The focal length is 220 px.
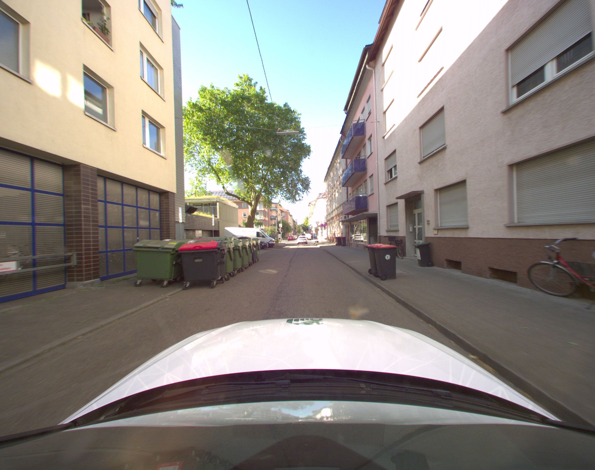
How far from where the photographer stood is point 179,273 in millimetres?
7468

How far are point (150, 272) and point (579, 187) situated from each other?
10.5 m

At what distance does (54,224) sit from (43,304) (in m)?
2.44

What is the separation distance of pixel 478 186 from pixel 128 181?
475 inches

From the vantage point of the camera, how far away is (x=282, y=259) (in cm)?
1489

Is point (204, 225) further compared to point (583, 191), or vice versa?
point (204, 225)

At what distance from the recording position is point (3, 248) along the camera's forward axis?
526cm

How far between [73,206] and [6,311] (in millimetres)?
3211

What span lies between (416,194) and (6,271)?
1248cm

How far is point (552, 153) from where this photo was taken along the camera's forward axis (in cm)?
455

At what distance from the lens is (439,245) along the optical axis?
26.7ft

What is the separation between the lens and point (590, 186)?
3.90m

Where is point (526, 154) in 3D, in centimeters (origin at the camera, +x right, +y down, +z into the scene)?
(495, -173, 491)

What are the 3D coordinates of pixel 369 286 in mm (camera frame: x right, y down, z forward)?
(2002, 1555, 6574)

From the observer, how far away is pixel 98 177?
721cm

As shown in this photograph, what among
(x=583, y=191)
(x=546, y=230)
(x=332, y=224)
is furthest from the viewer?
(x=332, y=224)

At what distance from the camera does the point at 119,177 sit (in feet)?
26.7

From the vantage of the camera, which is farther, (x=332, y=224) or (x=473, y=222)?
(x=332, y=224)

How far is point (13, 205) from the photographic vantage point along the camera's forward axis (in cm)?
545

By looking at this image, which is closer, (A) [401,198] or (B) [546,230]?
(B) [546,230]

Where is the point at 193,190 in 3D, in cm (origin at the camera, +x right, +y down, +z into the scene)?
(-2453, -980, 5066)

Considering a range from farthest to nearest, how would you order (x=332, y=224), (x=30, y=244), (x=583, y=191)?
1. (x=332, y=224)
2. (x=30, y=244)
3. (x=583, y=191)

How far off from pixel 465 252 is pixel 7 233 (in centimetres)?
1216
